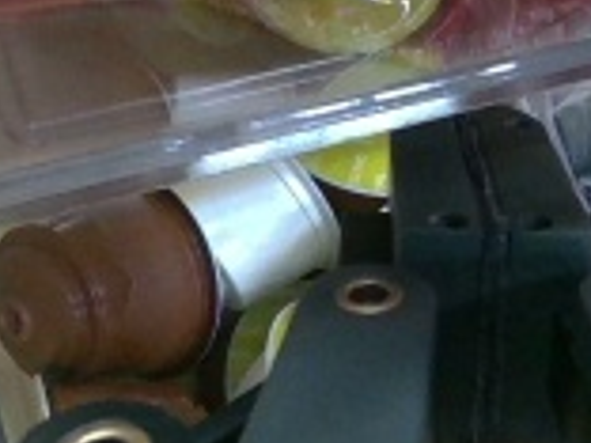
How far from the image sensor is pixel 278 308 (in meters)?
0.199

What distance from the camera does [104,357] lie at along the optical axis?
18.0cm

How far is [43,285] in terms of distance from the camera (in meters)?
0.177

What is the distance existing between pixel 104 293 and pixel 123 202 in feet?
0.070

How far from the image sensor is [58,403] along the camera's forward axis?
0.166 metres

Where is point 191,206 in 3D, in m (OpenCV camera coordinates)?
(-0.023, -0.004, 0.191)

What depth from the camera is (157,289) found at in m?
0.184

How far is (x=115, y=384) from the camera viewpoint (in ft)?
0.586

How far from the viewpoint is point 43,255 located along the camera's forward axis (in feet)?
0.586

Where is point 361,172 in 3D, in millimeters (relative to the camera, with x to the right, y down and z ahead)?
(16, -12, 193)

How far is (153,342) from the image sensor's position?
184 mm

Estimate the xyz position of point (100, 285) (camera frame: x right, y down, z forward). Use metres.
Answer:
(-0.040, 0.013, 0.179)

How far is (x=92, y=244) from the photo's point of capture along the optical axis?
18.2cm
